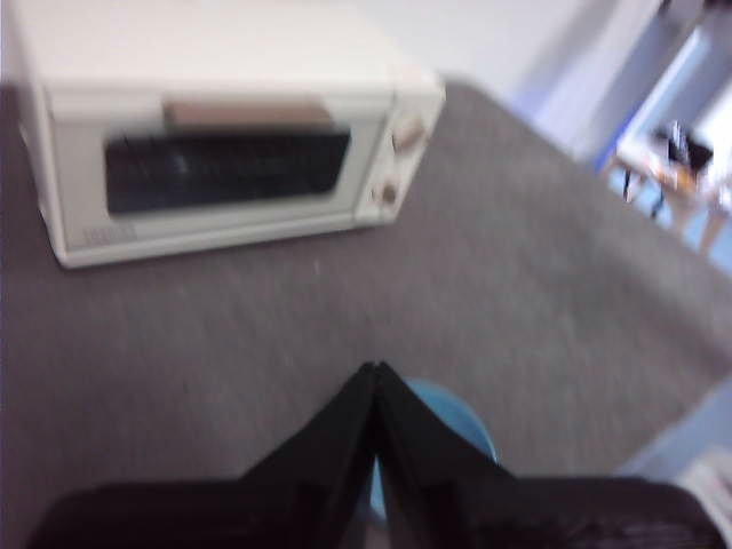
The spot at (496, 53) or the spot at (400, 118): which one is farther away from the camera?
The spot at (496, 53).
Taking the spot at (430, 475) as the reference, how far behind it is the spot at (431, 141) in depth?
79.3 centimeters.
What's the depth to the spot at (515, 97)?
138.1 centimeters.
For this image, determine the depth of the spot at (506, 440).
48.9 centimeters.
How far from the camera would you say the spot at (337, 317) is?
53.4 centimeters.
